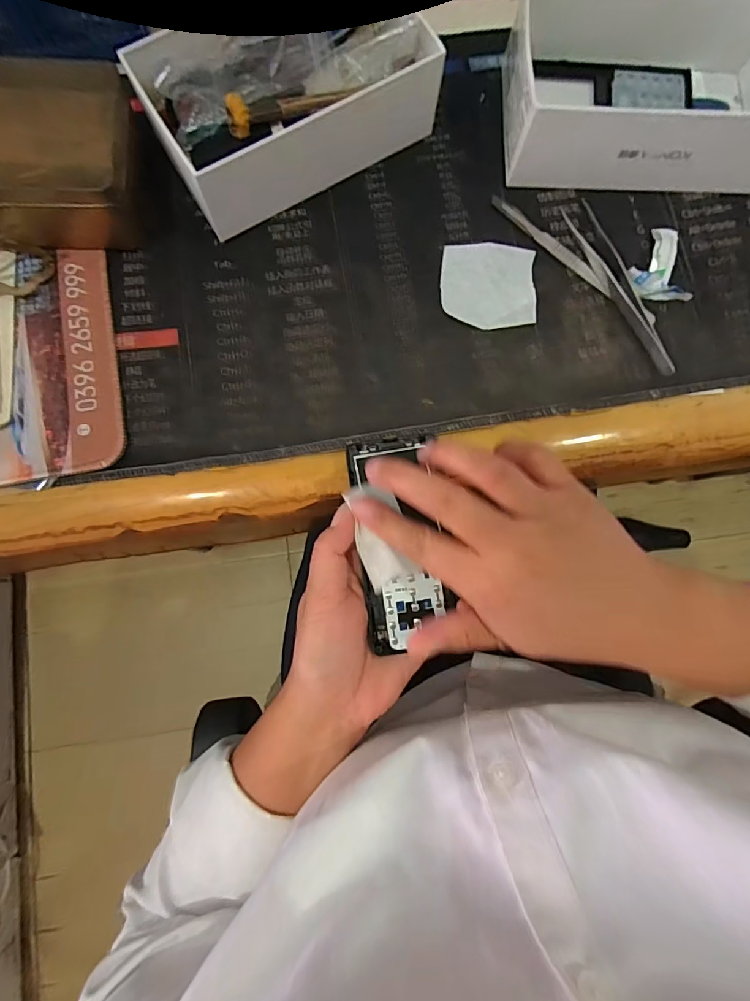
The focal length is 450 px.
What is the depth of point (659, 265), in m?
0.289
